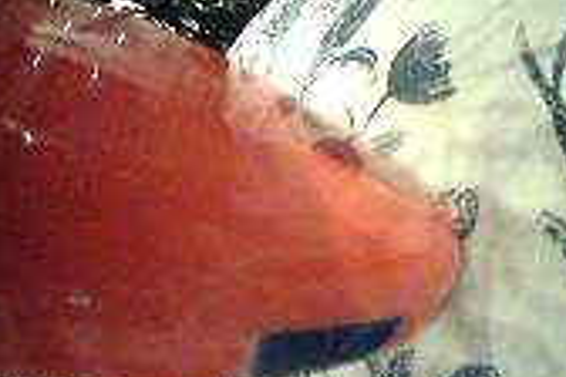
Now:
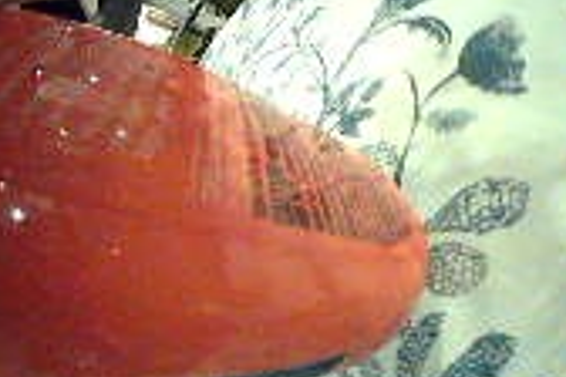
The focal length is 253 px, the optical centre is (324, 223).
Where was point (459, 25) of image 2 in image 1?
[385, 47]
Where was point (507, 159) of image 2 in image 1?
[449, 168]
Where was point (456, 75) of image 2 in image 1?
[387, 98]
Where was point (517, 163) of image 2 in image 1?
[460, 169]
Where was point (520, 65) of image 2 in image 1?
[446, 67]
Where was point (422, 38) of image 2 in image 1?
[354, 71]
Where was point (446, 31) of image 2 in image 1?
[373, 58]
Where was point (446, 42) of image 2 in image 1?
[375, 67]
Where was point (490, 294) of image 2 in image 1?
[457, 322]
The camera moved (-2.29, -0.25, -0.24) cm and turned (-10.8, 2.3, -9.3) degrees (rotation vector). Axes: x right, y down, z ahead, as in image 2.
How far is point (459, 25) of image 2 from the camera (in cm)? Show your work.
In image 1: (385, 47)
Lens distortion: too large to triangulate
Depth by eye ~ 8.7 cm
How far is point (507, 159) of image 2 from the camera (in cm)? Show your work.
In image 1: (449, 168)
Lens distortion: too large to triangulate
Depth by eye ~ 7.2 cm
